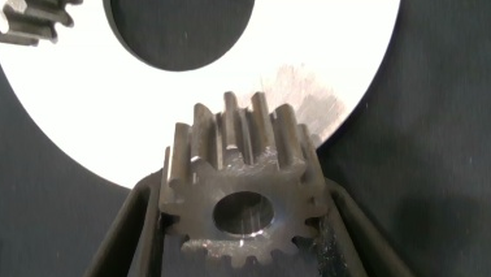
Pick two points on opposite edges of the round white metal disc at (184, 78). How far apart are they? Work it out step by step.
Actual size: about 12.3 cm
Opposite edges: (8, 78), (372, 78)
Apparent size = 372 - 8 = 364 px
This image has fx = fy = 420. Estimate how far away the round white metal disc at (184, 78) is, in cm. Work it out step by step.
Depth = focal length * actual size / apparent size = 420 * 12.3 / 364 = 14.2 cm
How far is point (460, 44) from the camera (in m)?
0.14
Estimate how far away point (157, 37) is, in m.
0.15
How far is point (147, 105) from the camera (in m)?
0.15
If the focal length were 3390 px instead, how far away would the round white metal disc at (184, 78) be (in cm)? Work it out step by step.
Depth = focal length * actual size / apparent size = 3390 * 12.3 / 364 = 114.6 cm
